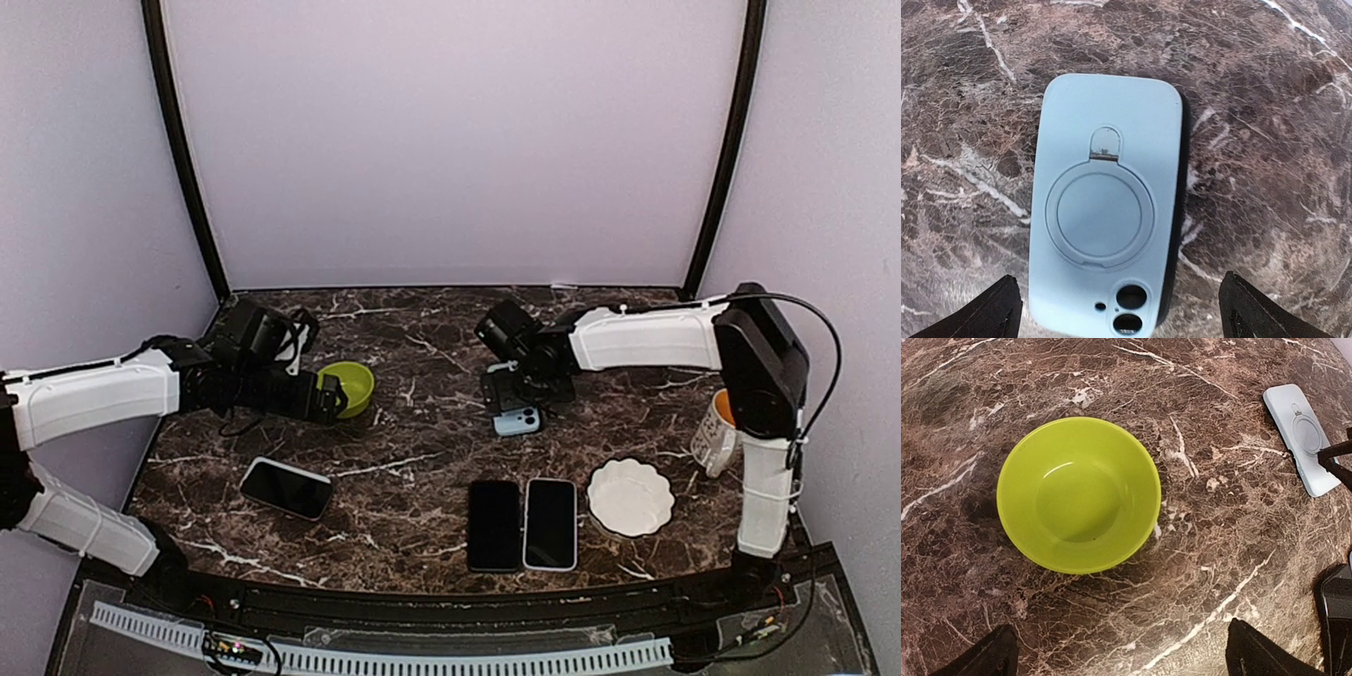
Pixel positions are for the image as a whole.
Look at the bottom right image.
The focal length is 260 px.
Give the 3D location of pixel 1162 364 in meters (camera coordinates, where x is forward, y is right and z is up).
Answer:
(0.279, 0.045, 0.173)

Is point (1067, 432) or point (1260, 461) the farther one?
point (1260, 461)

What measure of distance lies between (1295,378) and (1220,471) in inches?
10.65

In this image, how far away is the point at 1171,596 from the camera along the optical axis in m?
0.211

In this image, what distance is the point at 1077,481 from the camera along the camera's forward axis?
0.686ft

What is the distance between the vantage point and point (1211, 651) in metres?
0.203

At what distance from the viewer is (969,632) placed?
0.571ft

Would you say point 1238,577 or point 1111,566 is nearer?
point 1111,566

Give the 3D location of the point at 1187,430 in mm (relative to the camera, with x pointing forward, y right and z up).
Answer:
(258, 65, 80)

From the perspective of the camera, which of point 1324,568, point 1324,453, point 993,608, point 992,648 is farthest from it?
point 1324,568

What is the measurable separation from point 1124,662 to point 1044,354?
33.3 cm

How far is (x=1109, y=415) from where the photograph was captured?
0.247 metres

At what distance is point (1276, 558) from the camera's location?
0.237 m

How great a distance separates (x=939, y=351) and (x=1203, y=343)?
372mm

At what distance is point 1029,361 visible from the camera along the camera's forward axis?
25.2 cm

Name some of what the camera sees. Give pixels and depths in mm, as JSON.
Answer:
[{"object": "green bowl", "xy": [1079, 492], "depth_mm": 208}]

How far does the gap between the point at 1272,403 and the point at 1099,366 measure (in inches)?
8.52

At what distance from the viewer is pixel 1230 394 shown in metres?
0.286
